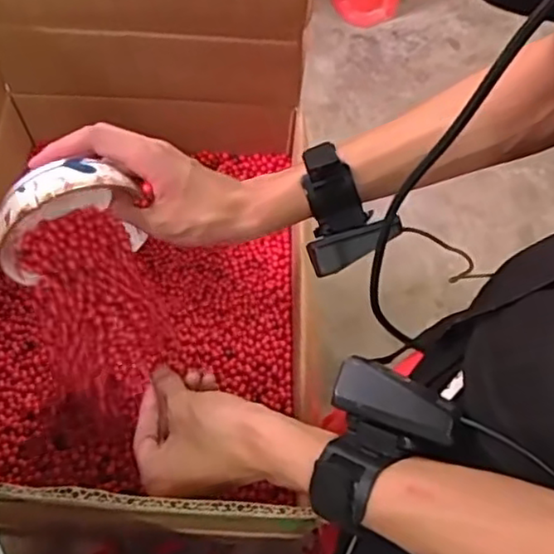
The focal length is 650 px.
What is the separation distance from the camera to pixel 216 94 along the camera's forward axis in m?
0.677

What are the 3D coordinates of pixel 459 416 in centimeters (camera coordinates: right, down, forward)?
(9.8, 7.5, 35.9)

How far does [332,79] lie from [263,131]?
0.605m

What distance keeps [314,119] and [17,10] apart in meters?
0.707

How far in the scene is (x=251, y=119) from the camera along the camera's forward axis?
2.324ft

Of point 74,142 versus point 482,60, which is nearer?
point 74,142

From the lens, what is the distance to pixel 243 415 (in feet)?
1.318

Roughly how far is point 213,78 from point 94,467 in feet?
1.264

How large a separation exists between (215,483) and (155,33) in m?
0.409

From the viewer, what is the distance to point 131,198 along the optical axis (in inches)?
18.31

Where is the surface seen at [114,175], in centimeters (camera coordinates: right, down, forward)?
(-11.1, -7.0, 44.2)

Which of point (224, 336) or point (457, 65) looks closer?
point (224, 336)

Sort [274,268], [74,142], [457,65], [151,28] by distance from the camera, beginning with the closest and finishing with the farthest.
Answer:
[74,142] < [151,28] < [274,268] < [457,65]

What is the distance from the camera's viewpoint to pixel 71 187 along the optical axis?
420mm

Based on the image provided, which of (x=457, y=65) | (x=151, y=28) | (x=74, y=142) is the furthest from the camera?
(x=457, y=65)

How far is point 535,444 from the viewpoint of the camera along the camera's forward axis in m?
0.341

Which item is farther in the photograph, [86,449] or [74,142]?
[86,449]

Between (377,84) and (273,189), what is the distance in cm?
88.6

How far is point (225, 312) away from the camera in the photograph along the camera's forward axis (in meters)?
0.666

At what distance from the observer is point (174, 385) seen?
0.460 m

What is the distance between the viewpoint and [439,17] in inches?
53.35

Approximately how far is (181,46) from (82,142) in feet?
0.698

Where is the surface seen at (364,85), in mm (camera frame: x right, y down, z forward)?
(171, -376, 1269)
